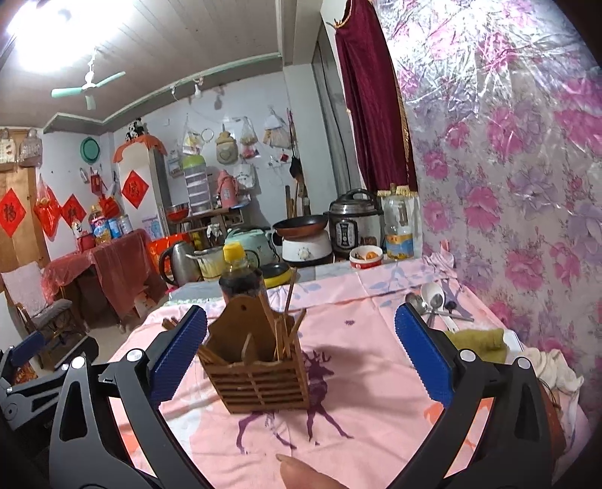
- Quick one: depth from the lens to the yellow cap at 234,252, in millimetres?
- Around 347 millimetres
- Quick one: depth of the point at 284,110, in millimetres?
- Around 2251 millimetres
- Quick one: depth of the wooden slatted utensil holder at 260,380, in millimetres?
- Around 292 millimetres
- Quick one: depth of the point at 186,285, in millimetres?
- Around 951 millimetres
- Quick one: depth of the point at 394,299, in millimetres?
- Around 561 millimetres
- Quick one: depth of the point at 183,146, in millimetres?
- Around 2295 millimetres
